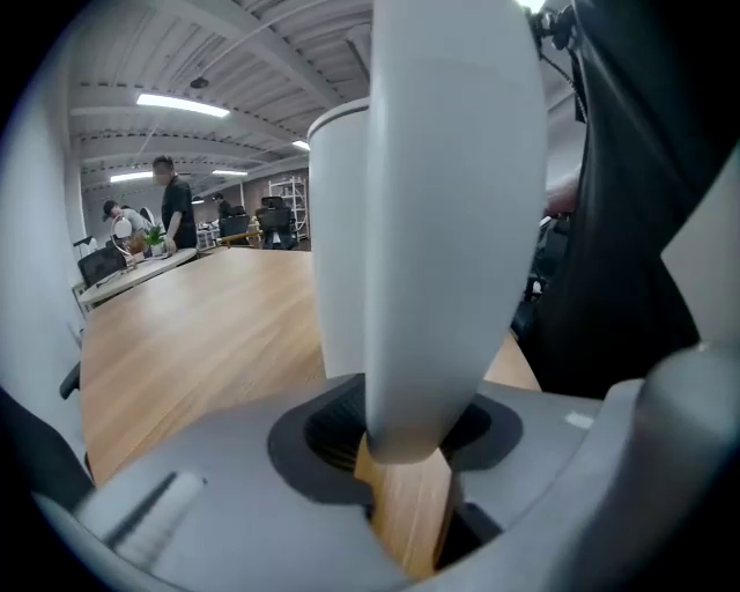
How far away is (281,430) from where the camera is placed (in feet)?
0.17

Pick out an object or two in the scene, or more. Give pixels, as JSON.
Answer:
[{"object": "smooth white cylindrical kettle", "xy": [341, 230]}]

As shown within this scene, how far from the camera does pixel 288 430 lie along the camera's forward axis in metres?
0.05
